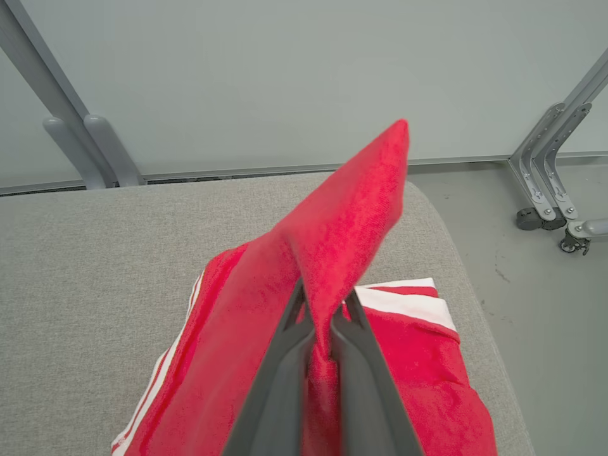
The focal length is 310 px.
Tell me how far into the scene pixel (137, 235) sits, measured from the camera.
Options: 303 mm | 581 mm | 1115 mm
Answer:
303 mm
Tell me how far into the scene the floor seen at (577, 330) sits, measured from the camera.
Options: 630 mm | 141 mm | 299 mm | 1330 mm
Answer:
630 mm
Tell me how far into the scene pixel (543, 213) sits, measured from the camera.
Options: 735 mm | 1046 mm
Answer:
735 mm
Tell me how far into the scene pixel (429, 50) sits, measured from the camera.
Options: 552 mm | 1075 mm | 2092 mm
Answer:
552 mm
Tell me how far into the scene pixel (167, 291) sits, measured from the camera.
Options: 124 mm | 268 mm
Answer:
268 mm
Tell me how far into the scene pixel (111, 258) sits, measured from the camera.
Options: 557 mm | 1086 mm | 147 mm | 286 mm
Answer:
286 mm
Relative to the camera, is pixel (523, 38) nearer than pixel (184, 175)?
Options: No | Yes
Answer:
Yes
